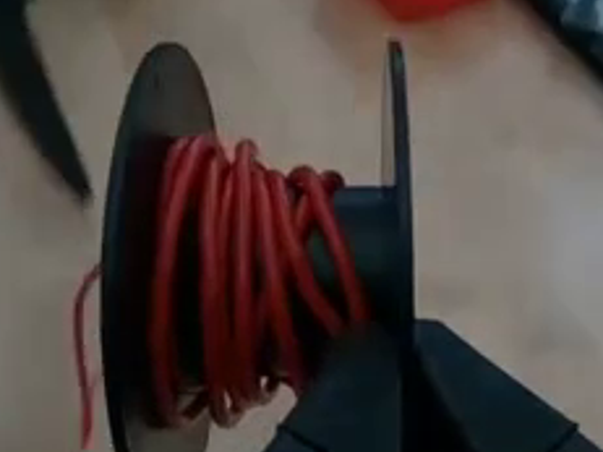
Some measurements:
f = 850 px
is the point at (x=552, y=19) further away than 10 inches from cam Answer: Yes.
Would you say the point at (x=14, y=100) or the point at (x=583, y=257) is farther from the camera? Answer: point at (x=583, y=257)
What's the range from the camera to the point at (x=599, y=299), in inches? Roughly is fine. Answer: 17
